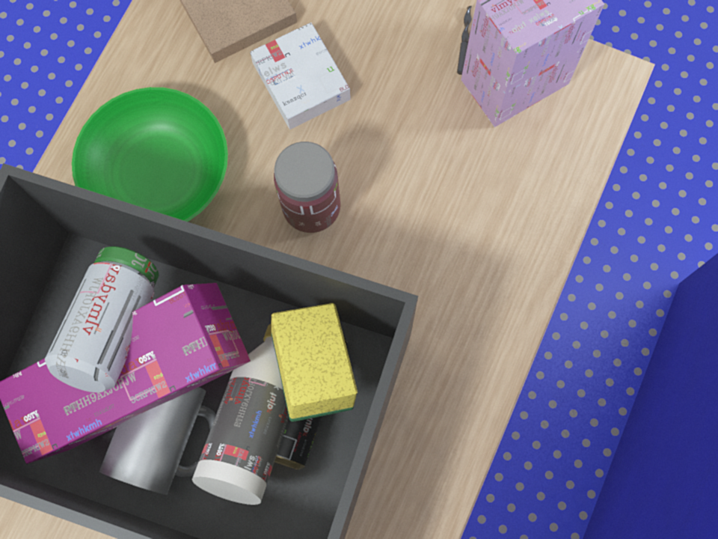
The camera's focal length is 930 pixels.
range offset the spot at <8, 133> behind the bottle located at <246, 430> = 89.2 cm
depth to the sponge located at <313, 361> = 78.8 cm
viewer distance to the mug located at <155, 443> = 83.5 cm
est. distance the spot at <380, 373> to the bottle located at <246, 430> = 18.0 cm
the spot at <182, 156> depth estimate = 98.8 cm
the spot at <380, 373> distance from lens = 92.5 cm
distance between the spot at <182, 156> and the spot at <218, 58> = 11.9 cm
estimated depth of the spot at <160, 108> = 98.5 cm
